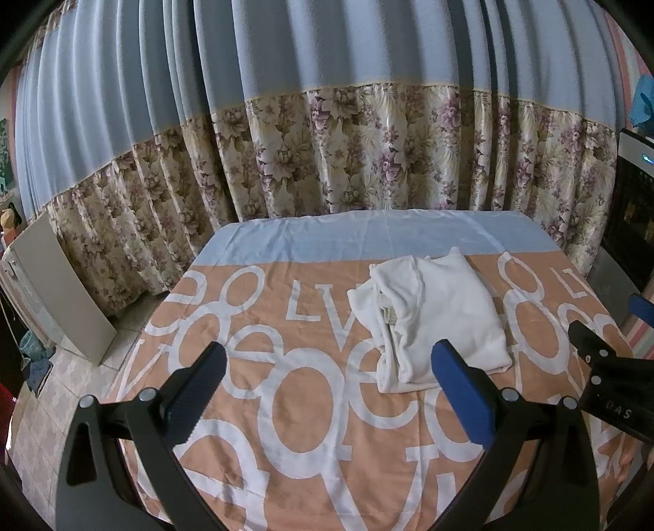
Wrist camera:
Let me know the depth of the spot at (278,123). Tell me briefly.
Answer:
About 75.2 cm from the camera.
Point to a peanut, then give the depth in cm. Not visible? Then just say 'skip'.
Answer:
skip
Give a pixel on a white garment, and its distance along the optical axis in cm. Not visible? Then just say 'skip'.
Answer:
(433,318), 33.1 cm
